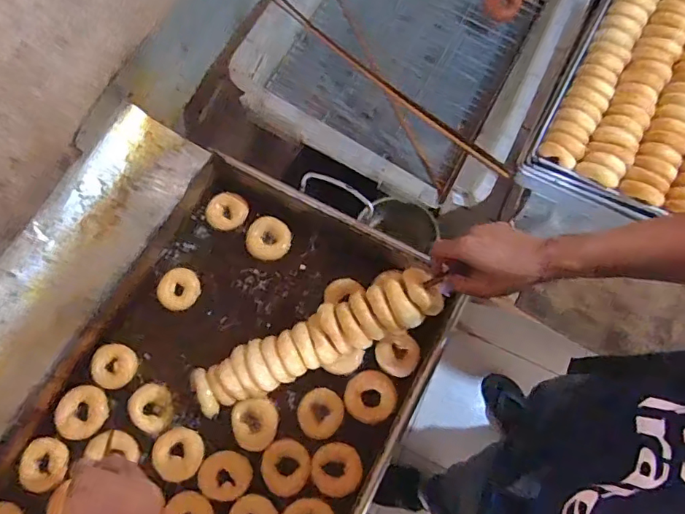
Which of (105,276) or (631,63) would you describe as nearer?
(105,276)

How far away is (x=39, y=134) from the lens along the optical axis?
65.2cm

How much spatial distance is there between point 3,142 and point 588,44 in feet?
3.08

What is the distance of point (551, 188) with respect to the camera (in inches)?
35.73

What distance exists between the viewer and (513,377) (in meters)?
1.58

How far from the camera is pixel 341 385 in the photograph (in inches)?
30.55

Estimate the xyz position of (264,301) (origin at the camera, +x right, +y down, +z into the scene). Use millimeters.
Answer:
(-129, 74, 825)

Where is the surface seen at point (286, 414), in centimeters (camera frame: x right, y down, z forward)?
(-8.6, 23.8, 76.0)

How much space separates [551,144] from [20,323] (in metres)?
0.88

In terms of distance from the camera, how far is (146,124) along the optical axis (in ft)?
2.62

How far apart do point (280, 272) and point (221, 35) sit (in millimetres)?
460

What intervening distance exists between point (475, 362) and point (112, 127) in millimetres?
1258

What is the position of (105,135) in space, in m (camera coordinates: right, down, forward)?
(-0.366, -0.187, 0.762)

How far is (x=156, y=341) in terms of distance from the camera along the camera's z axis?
2.605 feet

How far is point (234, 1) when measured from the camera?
0.91m

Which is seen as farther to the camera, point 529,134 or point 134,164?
point 529,134

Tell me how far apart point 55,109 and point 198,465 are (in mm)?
536

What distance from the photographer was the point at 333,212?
2.608ft

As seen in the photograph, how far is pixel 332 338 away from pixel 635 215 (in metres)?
0.58

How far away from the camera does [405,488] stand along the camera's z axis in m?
1.43

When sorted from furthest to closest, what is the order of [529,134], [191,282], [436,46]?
[436,46] → [529,134] → [191,282]

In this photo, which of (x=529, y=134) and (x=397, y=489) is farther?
(x=397, y=489)

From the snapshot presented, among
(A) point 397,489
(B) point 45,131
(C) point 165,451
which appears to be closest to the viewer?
(B) point 45,131
